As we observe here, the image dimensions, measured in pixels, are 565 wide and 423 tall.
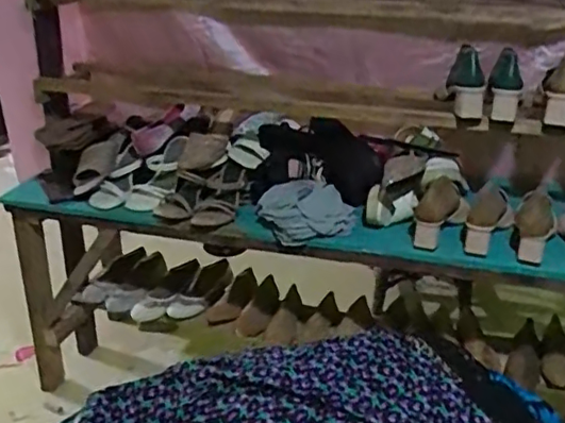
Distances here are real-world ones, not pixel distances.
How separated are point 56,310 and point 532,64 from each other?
4.557 feet

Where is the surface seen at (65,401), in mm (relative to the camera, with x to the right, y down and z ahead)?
(-645, 565, 1868)

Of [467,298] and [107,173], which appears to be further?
[467,298]

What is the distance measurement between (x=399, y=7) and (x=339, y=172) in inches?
16.35

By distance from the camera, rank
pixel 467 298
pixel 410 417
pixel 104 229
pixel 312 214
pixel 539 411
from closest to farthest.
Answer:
pixel 410 417 < pixel 539 411 < pixel 312 214 < pixel 104 229 < pixel 467 298

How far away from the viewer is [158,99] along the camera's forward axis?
156.2cm

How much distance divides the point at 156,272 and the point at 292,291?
397 millimetres

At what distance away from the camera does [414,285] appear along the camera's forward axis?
2.128 metres

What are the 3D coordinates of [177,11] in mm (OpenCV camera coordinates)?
(-277, -529, 1644)

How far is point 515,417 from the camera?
102.4cm

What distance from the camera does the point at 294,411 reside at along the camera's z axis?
0.806 m

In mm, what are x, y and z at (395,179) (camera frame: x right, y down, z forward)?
(235, -68, 1279)

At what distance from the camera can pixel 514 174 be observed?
5.793 feet

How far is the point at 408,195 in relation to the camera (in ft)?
4.308

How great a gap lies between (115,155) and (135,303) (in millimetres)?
434

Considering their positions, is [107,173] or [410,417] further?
[107,173]

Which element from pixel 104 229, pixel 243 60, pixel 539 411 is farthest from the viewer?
pixel 243 60

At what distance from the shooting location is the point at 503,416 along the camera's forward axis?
101.7 cm

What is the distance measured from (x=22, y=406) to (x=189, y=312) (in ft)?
1.775

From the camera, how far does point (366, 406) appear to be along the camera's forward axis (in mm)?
820

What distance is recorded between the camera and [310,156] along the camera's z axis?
57.38 inches

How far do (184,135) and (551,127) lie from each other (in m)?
0.854

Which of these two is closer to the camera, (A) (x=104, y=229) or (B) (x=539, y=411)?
(B) (x=539, y=411)
